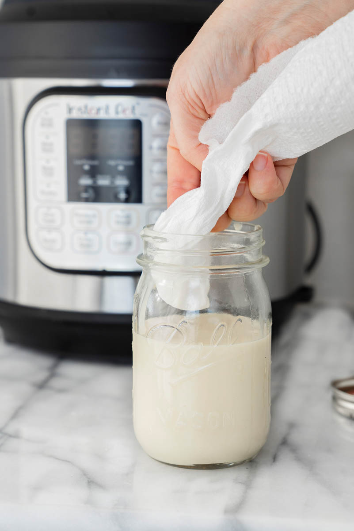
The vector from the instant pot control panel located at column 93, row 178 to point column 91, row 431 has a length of 6.9 inches.
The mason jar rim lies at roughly 19.7 inches from the camera.
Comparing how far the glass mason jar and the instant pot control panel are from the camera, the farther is the instant pot control panel.
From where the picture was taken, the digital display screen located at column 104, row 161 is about 24.1 inches away.
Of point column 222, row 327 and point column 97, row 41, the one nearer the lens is point column 222, row 327.
